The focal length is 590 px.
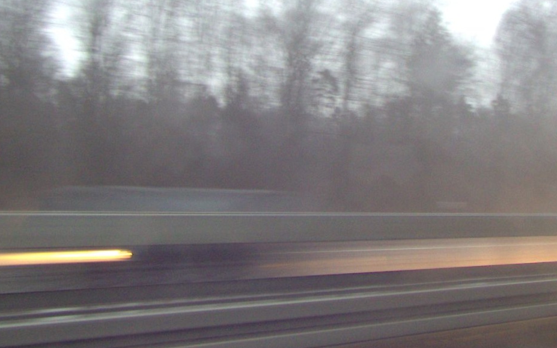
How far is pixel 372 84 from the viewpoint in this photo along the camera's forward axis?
44149 mm

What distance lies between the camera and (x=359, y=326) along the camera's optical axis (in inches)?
154

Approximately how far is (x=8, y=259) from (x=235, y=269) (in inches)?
61.5

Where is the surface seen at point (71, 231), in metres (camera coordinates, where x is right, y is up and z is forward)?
(-1.13, -0.30, 3.22)

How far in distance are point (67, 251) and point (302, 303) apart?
1.46 metres

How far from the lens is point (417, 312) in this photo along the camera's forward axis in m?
4.25

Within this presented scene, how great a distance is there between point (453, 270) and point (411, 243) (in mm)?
766

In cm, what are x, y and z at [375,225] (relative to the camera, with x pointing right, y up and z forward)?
(71, -36, 430)

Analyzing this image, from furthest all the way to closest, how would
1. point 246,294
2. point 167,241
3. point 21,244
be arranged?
1. point 246,294
2. point 167,241
3. point 21,244

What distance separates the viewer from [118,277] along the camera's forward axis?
366 centimetres

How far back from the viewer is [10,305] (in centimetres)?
335

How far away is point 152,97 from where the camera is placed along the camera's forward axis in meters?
56.5

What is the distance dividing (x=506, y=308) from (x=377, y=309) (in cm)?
133

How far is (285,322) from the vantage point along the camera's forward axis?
3740 millimetres

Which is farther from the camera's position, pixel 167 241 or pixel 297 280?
pixel 297 280

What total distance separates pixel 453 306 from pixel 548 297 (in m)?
1.12

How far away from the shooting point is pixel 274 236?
12.7 feet

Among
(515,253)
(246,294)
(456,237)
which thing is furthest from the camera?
(515,253)

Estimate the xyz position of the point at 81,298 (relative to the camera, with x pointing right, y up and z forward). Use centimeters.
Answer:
(-125, -76, 373)

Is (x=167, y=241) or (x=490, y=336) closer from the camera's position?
(x=167, y=241)

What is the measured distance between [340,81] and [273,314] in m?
48.0

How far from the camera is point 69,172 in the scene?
3189 millimetres

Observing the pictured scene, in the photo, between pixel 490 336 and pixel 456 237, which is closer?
pixel 456 237
